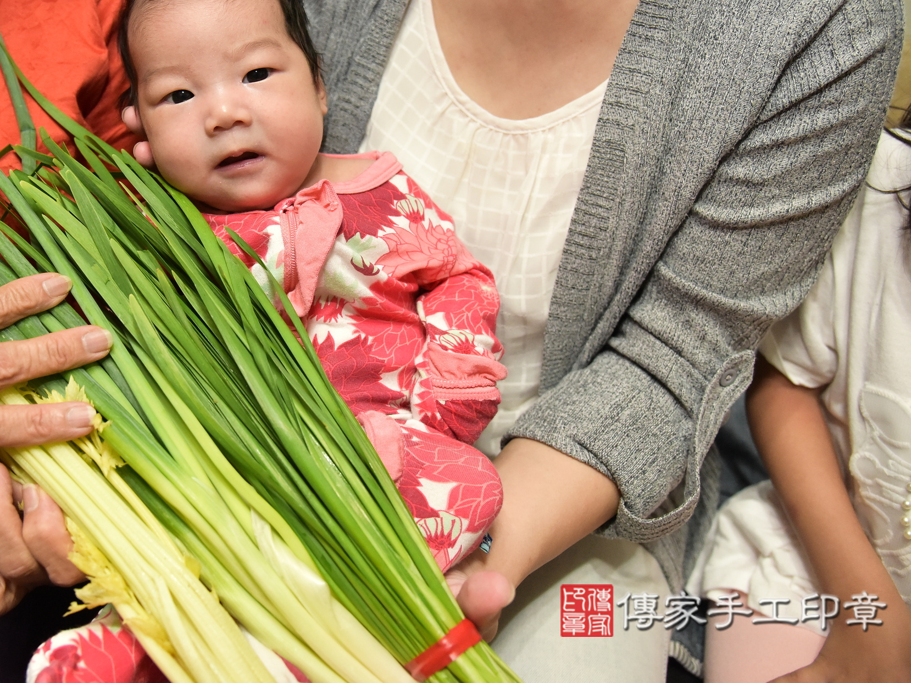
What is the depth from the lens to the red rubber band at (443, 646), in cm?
63.7
